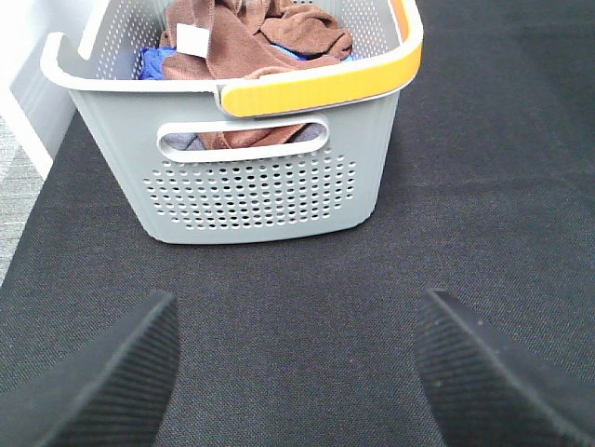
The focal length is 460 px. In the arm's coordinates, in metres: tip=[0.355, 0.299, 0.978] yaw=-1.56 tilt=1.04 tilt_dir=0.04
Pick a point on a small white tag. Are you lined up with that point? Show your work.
Small white tag: at (192, 39)
Spot straight below the gripper: below the picture
Gap right in the picture ≈ -0.104 m
Gap up in the picture ≈ 0.352 m
Picture right, in the arm's axes = (cos(yaw), sin(yaw)) = (cos(-1.56), sin(-1.56)) = (0.011, -1.000)
Picture up, in the arm's axes = (-sin(yaw), cos(yaw)) = (1.000, 0.011)
Move = gap right × picture right + gap up × picture up = -0.104 × (0.011, -1.000) + 0.352 × (1.000, 0.011) = (0.351, 0.108) m
Goal = tip + move = (0.355, 0.299) + (0.351, 0.108) = (0.706, 0.407) m
Distance to move = √(0.351² + 0.108²) = 0.367 m
Lined up (within 0.02 m)? 0.367 ≥ 0.02, so no
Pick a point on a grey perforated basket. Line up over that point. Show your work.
Grey perforated basket: at (314, 186)
Spot straight below the gripper: below the picture
Gap right in the picture ≈ 0.012 m
Gap up in the picture ≈ 0.198 m
Picture right, in the arm's axes = (cos(yaw), sin(yaw)) = (cos(-1.56), sin(-1.56)) = (0.011, -1.000)
Picture up, in the arm's axes = (-sin(yaw), cos(yaw)) = (1.000, 0.011)
Move = gap right × picture right + gap up × picture up = 0.012 × (0.011, -1.000) + 0.198 × (1.000, 0.011) = (0.198, -0.010) m
Goal = tip + move = (0.355, 0.299) + (0.198, -0.010) = (0.553, 0.289) m
Distance to move = √(0.198² + (-0.010)²) = 0.198 m
Lined up already (within 0.02 m)? 0.198 ≥ 0.02, so no
